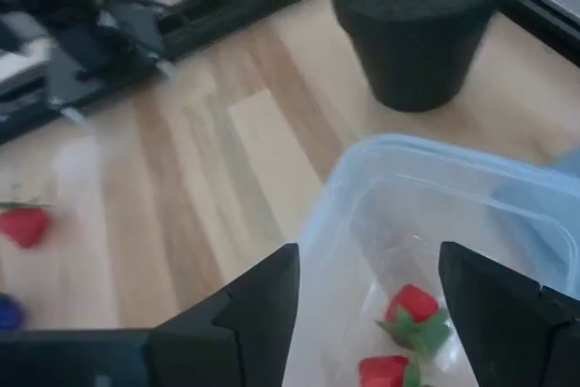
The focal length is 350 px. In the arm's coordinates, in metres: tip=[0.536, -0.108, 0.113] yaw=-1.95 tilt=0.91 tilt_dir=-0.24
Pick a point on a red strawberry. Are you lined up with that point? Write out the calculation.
Red strawberry: at (22, 224)
Going straight down, the gripper lands at: (389, 324)
Offset right in the picture ≈ -0.290 m
Offset up in the picture ≈ 0.082 m
Picture right, in the arm's axes = (cos(yaw), sin(yaw)) = (cos(-1.95), sin(-1.95)) = (-0.370, -0.929)
Picture up, in the arm's axes = (-sin(yaw), cos(yaw)) = (0.929, -0.370)
Move = offset right * picture right + offset up * picture up = -0.290 * (-0.370, -0.929) + 0.082 * (0.929, -0.370) = (0.183, 0.239) m
Goal = tip + move = (0.536, -0.108) + (0.183, 0.239) = (0.719, 0.131) m
Length of the move = sqrt(0.183^2 + 0.239^2) = 0.301 m
Lined up (within 0.02 m)? 0.301 >= 0.02, so no
